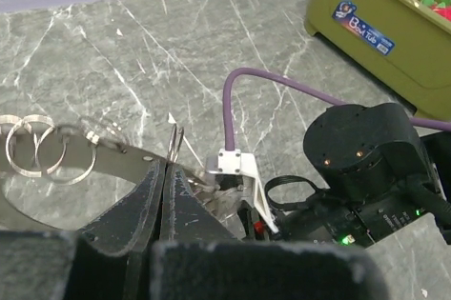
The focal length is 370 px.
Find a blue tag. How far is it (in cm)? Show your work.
Pixel: (343, 14)
Edges: (338, 6), (391, 49)
Size in pixels = sqrt((391 - 338)^2 + (49 - 6)^2) = 68 px
Actual size: about 11.8 cm
Depth = focal length * actual size / size in pixels = 370 * 11.8 / 68 = 64.2 cm
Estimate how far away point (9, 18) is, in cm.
59.1
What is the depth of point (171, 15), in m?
0.684
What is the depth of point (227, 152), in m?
0.330
